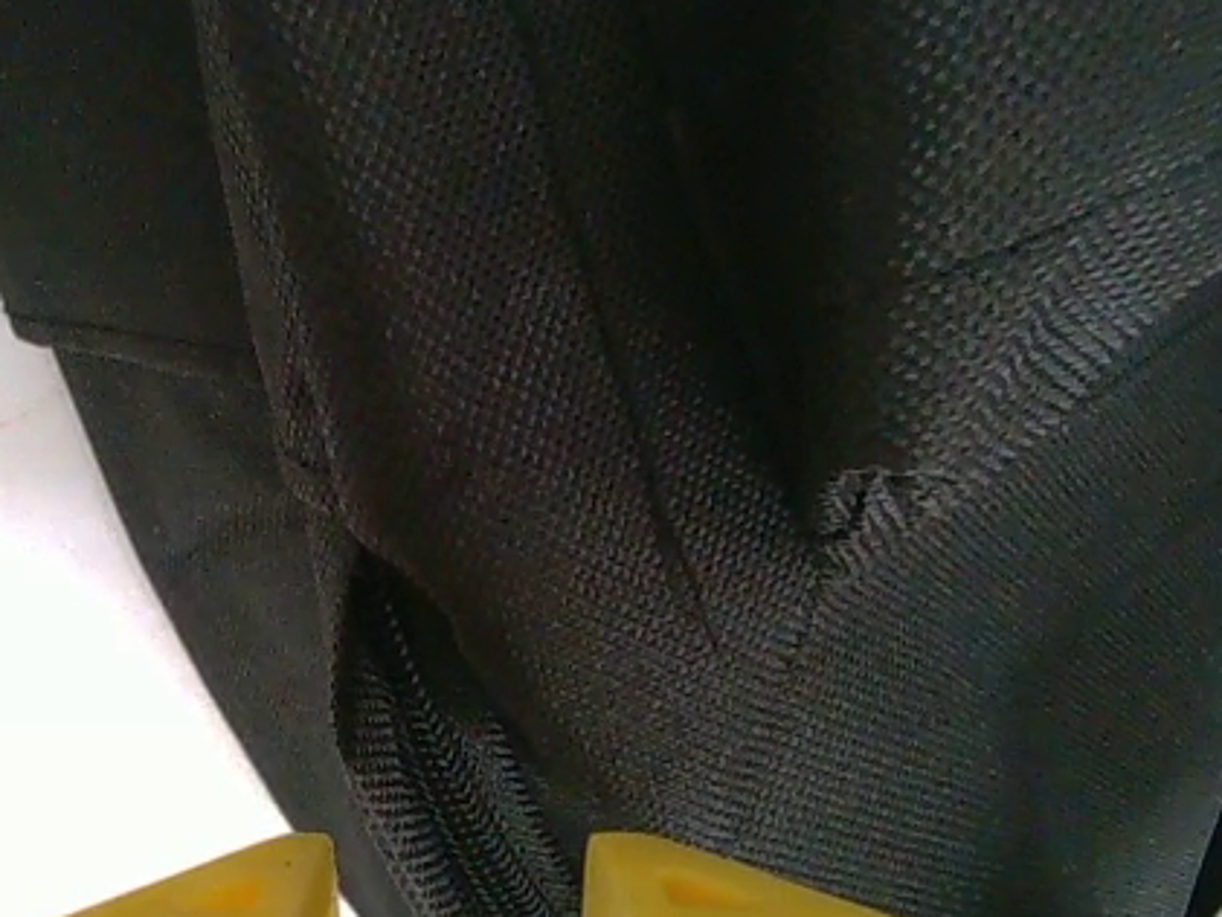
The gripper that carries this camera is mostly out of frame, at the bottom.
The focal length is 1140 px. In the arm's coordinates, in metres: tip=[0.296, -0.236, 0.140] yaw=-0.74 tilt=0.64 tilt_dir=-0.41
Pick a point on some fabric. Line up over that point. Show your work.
Fabric: pixel (895, 320)
Going straight down, the gripper lands at: (383, 814)
Error right in the picture ≈ 0.022 m
Error up in the picture ≈ 0.047 m
Picture right, in the arm's axes = (cos(yaw), sin(yaw)) = (cos(-0.74), sin(-0.74)) = (0.738, -0.674)
Picture up, in the arm's axes = (-sin(yaw), cos(yaw)) = (0.674, 0.738)
Move = error right · picture right + error up · picture up = 0.022 · (0.738, -0.674) + 0.047 · (0.674, 0.738) = (0.048, 0.020) m
New position = tip + move = (0.296, -0.236) + (0.048, 0.020) = (0.344, -0.216) m
Length of the move = √(0.048² + 0.020²) = 0.052 m
Lined up before the move (within 0.02 m)? 0.052 ≥ 0.02, so no
